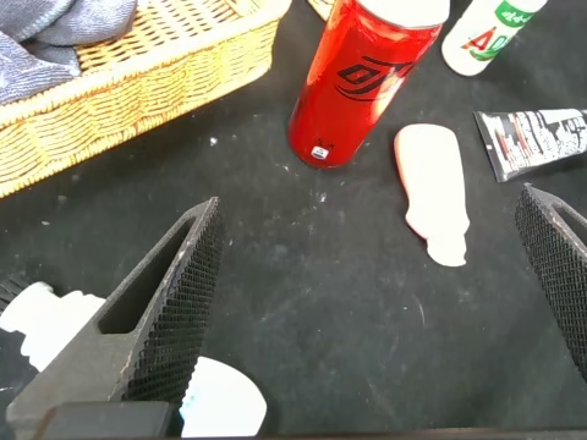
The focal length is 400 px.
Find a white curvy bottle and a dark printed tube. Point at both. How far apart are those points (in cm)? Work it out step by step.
White curvy bottle: pixel (426, 141), depth ≈ 31.9 cm
Dark printed tube: pixel (532, 138), depth ≈ 37.3 cm
Difference across the image ≈ 11.4 cm
Depth difference = 37.3 − 31.9 = 5.4 cm
Straight-line distance = √(difference across the image² + depth difference²) = √(11.4² + 5.4²) = 12.6 cm
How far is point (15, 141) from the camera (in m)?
0.202
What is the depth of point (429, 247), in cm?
29.8
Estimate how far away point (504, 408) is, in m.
0.283
